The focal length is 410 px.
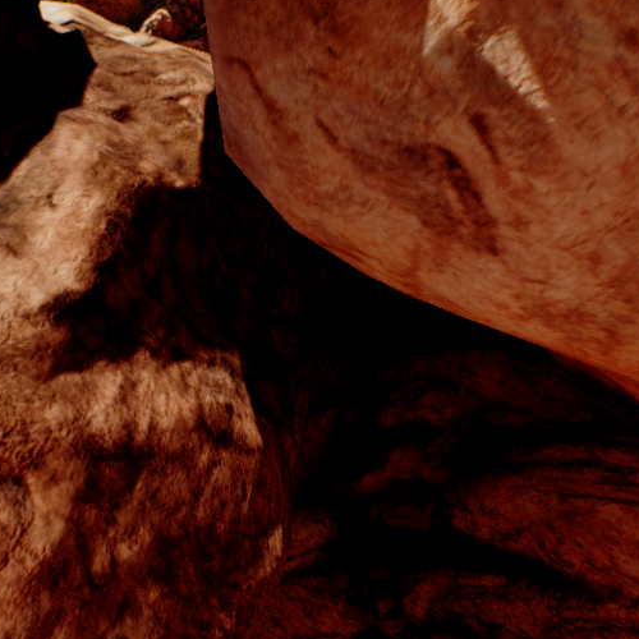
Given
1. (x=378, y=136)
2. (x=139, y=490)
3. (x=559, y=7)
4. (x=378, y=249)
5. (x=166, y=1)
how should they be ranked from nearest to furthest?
(x=559, y=7) < (x=378, y=136) < (x=378, y=249) < (x=139, y=490) < (x=166, y=1)

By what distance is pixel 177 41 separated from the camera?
20247mm

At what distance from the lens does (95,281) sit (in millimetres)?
4785

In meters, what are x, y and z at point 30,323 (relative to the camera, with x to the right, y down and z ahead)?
(-3.09, 0.05, 4.11)

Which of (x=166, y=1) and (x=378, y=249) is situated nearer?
(x=378, y=249)

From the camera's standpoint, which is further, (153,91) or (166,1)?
(166,1)

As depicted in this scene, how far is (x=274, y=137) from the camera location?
4306 millimetres

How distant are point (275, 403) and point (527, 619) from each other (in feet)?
18.1

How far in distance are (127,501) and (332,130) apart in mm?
4545

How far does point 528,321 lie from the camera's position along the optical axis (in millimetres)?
3887

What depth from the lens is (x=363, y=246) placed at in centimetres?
445

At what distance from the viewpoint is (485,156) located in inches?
125

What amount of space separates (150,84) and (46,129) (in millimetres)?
2378

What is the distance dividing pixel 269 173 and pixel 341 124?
142 centimetres

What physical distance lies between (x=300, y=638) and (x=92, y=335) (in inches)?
437

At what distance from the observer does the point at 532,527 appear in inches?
286

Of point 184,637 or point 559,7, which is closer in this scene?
point 559,7

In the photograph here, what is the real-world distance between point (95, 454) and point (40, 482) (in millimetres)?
594

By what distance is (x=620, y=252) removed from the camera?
3.22 meters

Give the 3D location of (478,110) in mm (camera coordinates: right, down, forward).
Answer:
(1131, -1509, 3057)

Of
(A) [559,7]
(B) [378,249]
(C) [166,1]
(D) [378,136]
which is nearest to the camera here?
(A) [559,7]

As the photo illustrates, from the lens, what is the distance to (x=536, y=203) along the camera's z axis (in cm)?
320

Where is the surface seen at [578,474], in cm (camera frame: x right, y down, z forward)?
(436, 264, 735)
